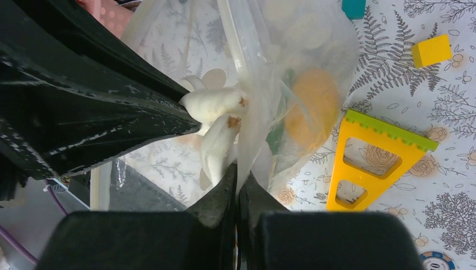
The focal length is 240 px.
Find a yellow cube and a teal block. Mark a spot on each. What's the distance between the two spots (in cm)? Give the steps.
Yellow cube: pixel (431, 50), depth: about 24.4 cm
Teal block: pixel (352, 14), depth: about 27.5 cm
Difference in the image plane: about 8.5 cm
Depth difference = 27.5 - 24.4 = 3.1 cm
Total distance = sqrt(difference in the image plane^2 + depth difference^2) = sqrt(8.5^2 + 3.1^2) = 9.0 cm
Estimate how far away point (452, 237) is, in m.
0.288
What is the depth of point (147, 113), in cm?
12.2
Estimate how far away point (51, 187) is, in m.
0.532
